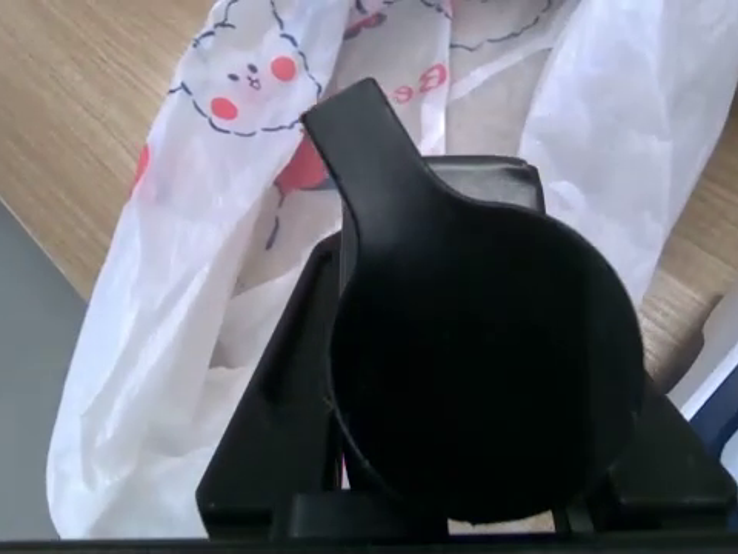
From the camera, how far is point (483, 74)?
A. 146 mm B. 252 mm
B.
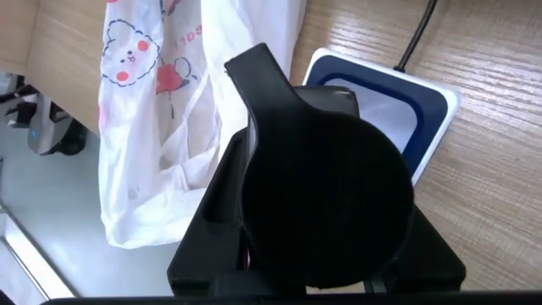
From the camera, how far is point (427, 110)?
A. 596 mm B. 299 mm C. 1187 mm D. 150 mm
D.
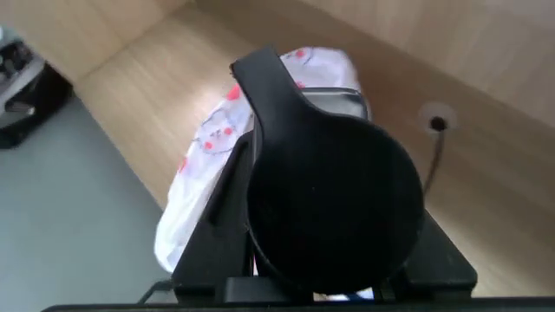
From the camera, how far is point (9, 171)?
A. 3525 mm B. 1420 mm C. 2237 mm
B.
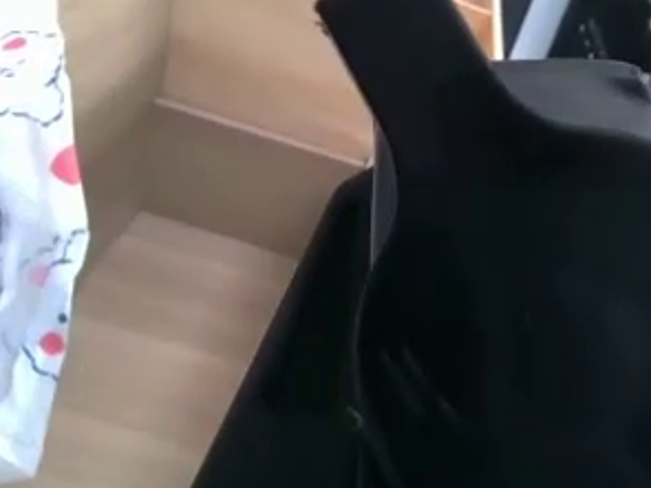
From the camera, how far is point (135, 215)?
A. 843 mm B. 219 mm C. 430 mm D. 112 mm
A.
